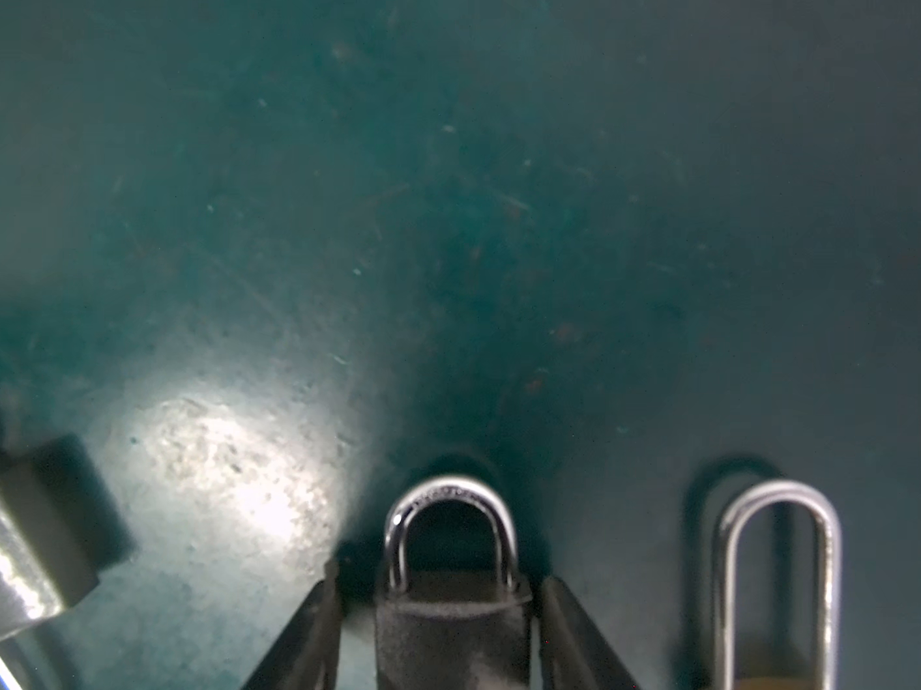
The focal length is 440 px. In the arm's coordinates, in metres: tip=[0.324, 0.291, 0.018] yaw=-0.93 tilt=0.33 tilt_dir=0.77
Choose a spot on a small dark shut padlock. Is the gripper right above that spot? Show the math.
Small dark shut padlock: pixel (452, 655)
Going straight down, the gripper lands at: (436, 605)
Error right in the image ≈ 0.003 m
Error up in the image ≈ -0.004 m
Image right, in the arm's axes = (cos(yaw), sin(yaw)) = (cos(-0.93), sin(-0.93)) = (0.598, -0.802)
Image up, in the arm's axes = (-sin(yaw), cos(yaw)) = (0.802, 0.598)
Move = error right · image right + error up · image up = 0.003 · (0.598, -0.802) + (-0.004) · (0.802, 0.598) = (-0.001, -0.005) m
Goal = tip + move = (0.324, 0.291) + (-0.001, -0.005) = (0.323, 0.286) m
Length of the move = √((-0.001)² + (-0.005)²) = 0.005 m
Lined up (within 0.02 m)? 0.005 < 0.02, so yes
